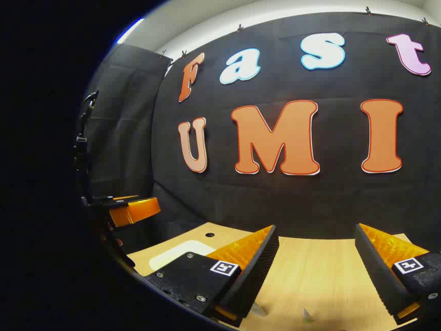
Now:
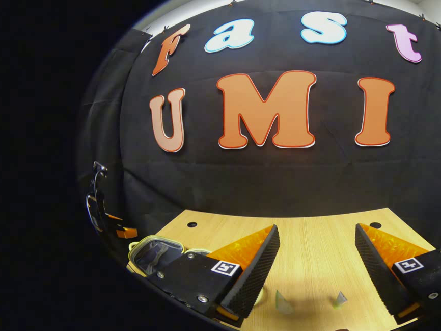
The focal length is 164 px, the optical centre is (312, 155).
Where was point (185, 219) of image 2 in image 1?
[204, 230]
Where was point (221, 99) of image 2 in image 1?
[235, 129]
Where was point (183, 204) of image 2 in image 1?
[206, 217]
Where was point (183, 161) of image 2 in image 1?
[207, 180]
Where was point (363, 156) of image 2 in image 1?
[373, 183]
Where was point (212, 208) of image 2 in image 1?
[231, 224]
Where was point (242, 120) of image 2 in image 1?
[254, 149]
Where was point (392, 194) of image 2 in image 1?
[407, 220]
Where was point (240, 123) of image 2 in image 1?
[252, 151]
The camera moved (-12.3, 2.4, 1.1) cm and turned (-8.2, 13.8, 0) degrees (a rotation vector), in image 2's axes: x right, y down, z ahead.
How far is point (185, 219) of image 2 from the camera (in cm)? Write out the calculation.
Match in image 1: (204, 230)
Lens distortion: too large to triangulate
Estimated depth ≈ 58.3 cm
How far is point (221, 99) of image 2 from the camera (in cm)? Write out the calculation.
Match in image 1: (235, 129)
Lens distortion: too large to triangulate
Estimated depth ≈ 48.9 cm
